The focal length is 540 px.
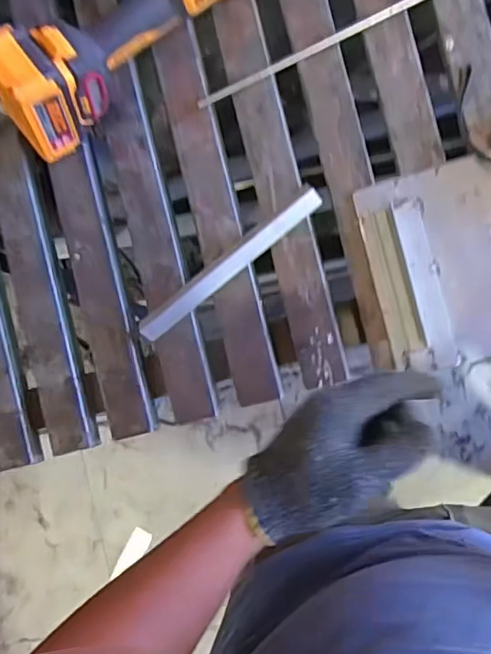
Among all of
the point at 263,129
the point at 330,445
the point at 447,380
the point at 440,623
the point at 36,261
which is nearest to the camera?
the point at 440,623

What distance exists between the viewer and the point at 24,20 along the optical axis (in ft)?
2.170

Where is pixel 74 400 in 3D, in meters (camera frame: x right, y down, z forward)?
(-0.188, 0.086, 0.644)

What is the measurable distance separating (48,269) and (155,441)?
0.944 meters

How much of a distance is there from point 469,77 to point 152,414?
0.492m

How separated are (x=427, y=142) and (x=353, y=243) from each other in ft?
0.414

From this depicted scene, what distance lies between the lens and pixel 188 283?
60.4 centimetres

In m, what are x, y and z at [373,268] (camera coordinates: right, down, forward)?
(0.136, -0.060, 0.548)

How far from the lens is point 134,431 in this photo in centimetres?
61.9

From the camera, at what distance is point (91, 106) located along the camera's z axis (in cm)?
60.0

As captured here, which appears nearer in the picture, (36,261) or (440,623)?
(440,623)

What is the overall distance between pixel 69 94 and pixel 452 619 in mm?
557

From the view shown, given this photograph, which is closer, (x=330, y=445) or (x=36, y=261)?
(x=330, y=445)

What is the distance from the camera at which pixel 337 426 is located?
37.5 cm

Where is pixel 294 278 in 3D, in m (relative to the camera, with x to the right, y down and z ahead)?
(0.056, -0.051, 0.570)

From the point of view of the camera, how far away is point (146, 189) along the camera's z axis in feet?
2.058

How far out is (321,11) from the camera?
0.569 metres

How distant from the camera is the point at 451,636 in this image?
28.9cm

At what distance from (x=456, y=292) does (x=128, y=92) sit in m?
0.419

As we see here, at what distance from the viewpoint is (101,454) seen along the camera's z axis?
61.62 inches

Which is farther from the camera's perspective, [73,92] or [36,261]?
[36,261]

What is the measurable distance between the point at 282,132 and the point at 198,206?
0.122m

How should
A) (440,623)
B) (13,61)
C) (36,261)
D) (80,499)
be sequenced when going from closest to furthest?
1. (440,623)
2. (13,61)
3. (36,261)
4. (80,499)
